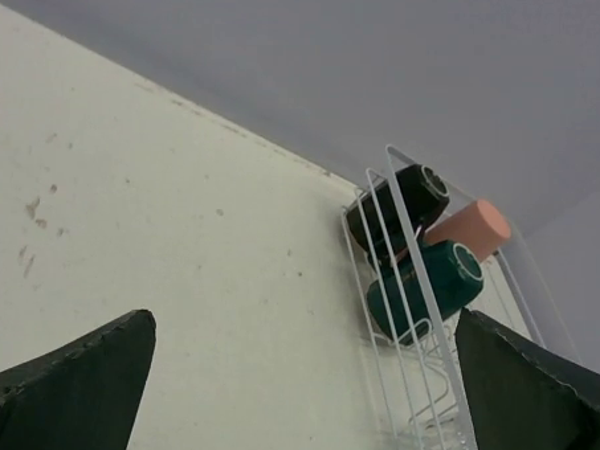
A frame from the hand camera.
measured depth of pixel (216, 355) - 427 millimeters
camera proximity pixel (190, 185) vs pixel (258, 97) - pixel (190, 185)
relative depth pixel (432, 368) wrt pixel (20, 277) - 260 millimeters
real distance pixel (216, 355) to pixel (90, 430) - 325 millimeters
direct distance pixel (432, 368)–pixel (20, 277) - 462 millimeters
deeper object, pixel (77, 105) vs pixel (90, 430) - pixel (77, 105)
